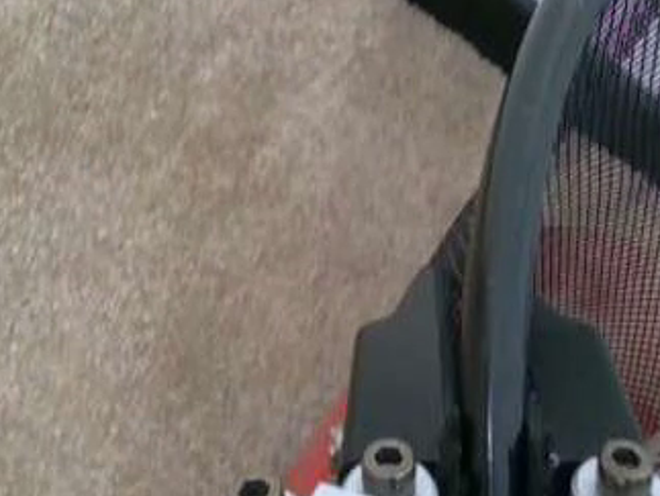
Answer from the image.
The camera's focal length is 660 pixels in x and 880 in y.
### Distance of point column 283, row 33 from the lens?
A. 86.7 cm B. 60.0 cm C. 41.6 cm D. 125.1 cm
C

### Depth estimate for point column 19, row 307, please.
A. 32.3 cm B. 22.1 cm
A

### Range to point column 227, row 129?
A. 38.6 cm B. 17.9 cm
A

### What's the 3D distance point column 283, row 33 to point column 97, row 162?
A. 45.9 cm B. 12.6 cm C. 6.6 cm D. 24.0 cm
B

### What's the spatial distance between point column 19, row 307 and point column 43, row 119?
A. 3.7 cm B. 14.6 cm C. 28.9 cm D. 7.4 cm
D

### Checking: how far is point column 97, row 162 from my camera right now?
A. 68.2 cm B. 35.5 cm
B

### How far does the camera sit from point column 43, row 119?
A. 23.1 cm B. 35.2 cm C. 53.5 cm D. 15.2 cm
B

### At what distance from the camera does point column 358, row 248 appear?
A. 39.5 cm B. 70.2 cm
A

